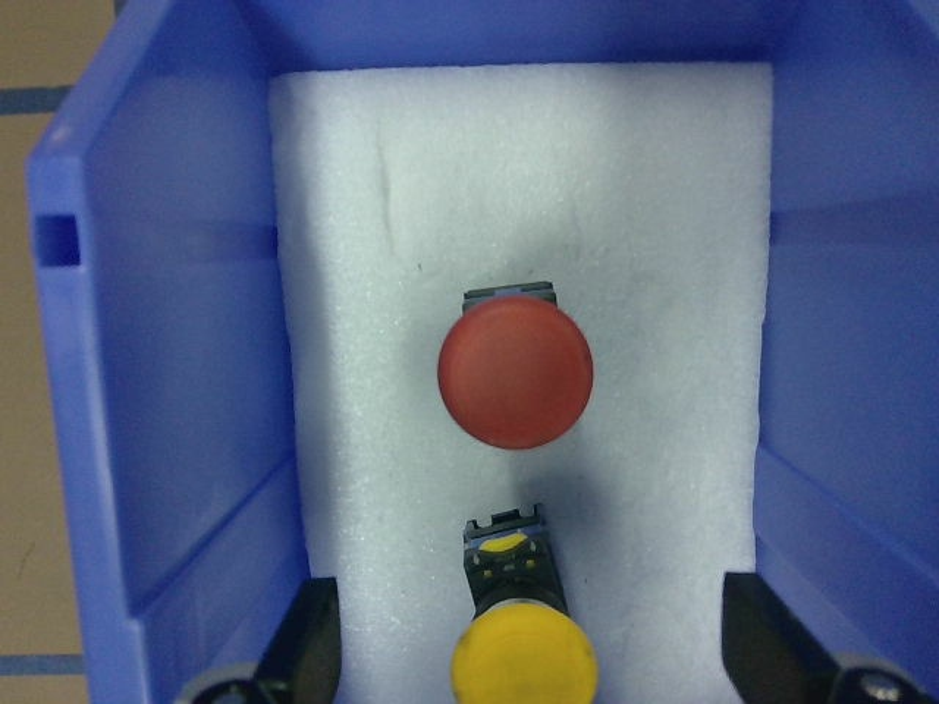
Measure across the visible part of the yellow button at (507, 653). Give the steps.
Physical span ≈ 3.6 cm
Opposite edges: (454, 653), (593, 653)
Apparent span = 593 - 454 = 139 px
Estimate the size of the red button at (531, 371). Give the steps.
Physical span ≈ 3.7 cm
Opposite edges: (439, 371), (592, 371)
Apparent span = 592 - 439 = 153 px
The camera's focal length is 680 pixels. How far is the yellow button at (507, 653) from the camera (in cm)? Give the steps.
Distance = focal length * physical span / apparent span = 680 * 3.6 / 139 = 17.6 cm
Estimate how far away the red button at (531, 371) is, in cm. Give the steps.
Distance = focal length * physical span / apparent span = 680 * 3.7 / 153 = 16.4 cm
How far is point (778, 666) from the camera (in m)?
0.120
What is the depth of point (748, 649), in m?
0.133
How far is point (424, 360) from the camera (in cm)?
24.4
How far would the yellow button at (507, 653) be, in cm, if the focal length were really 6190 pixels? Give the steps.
Distance = focal length * physical span / apparent span = 6190 * 3.6 / 139 = 160.3 cm
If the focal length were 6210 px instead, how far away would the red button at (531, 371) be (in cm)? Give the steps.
Distance = focal length * physical span / apparent span = 6210 * 3.7 / 153 = 150.2 cm
